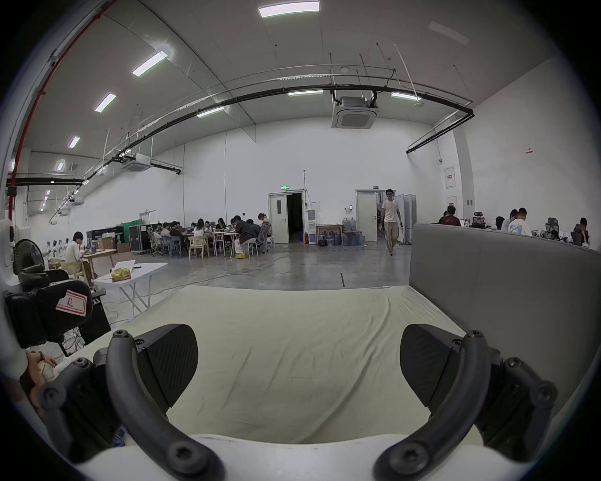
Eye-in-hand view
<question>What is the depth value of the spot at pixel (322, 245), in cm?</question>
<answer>Approx. 674.2 cm.</answer>
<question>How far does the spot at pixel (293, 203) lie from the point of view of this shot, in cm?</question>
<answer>Approx. 772.9 cm.</answer>
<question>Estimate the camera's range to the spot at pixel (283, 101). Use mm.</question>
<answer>Approx. 5344 mm.</answer>
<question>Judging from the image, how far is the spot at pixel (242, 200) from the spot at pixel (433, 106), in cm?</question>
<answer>Approx. 883.7 cm.</answer>
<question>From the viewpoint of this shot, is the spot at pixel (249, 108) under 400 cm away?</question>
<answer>No.</answer>
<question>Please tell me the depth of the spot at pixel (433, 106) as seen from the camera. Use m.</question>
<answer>Approx. 4.561 m.</answer>
